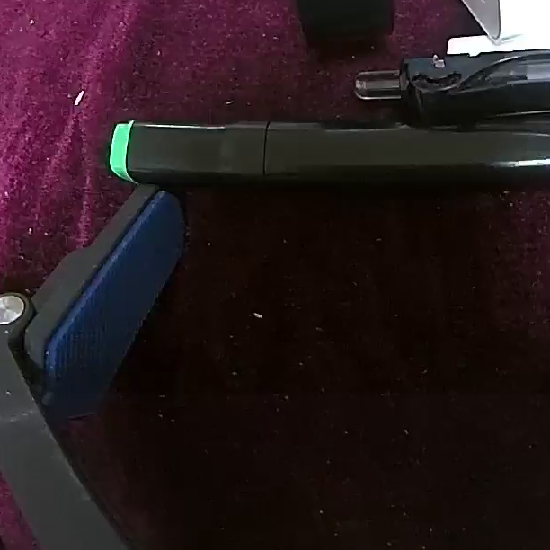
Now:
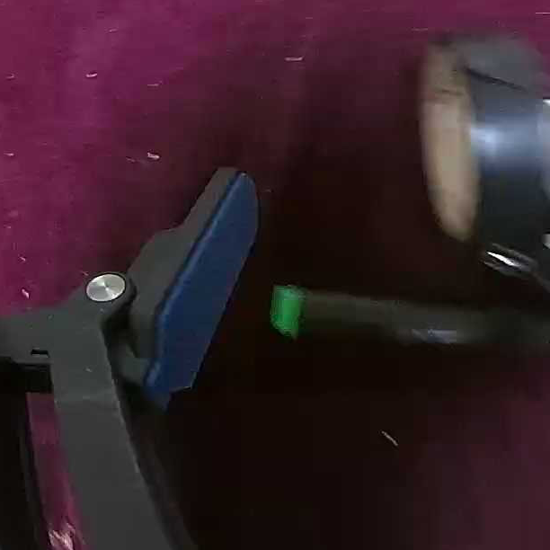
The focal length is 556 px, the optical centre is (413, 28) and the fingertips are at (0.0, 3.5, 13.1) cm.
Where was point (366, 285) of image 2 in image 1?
[230, 118]
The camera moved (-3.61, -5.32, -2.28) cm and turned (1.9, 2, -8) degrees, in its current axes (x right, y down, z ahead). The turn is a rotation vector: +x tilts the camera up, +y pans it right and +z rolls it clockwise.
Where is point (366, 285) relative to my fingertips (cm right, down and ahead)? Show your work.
In image 1: (230, 118)
Lens distortion: too large to triangulate
Depth ≈ 14.3 cm
Right of the camera ≈ -1.3 cm
Down from the camera ≈ 7.2 cm
Offset = (right, down, depth) - fingertips = (-1.3, 7.2, 14.3) - (0.0, 3.5, 13.1) = (-1.3, 3.7, 1.2) cm
Between the fingers? no
